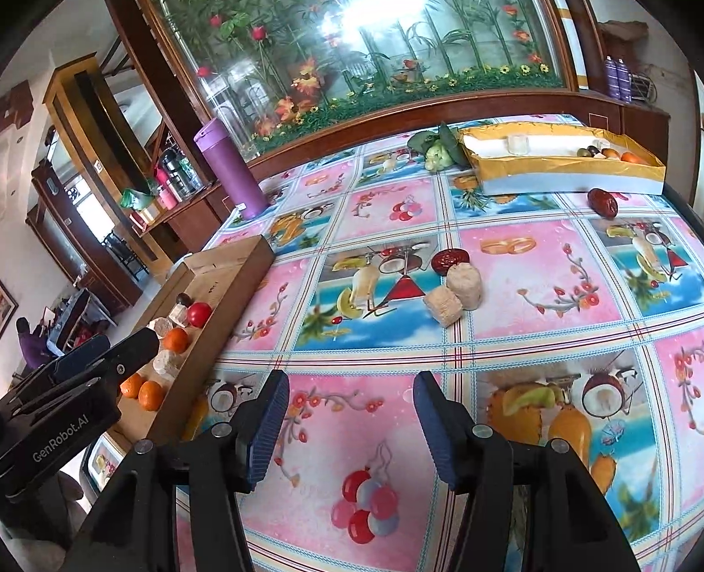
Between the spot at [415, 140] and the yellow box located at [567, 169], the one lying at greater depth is the spot at [415, 140].
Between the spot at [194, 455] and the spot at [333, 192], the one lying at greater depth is the spot at [333, 192].
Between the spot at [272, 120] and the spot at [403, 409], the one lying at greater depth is the spot at [272, 120].
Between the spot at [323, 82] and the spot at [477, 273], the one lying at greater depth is the spot at [323, 82].
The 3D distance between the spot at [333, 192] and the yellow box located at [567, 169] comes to 36.1 centimeters.
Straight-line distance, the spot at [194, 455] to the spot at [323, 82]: 142.5 centimeters.
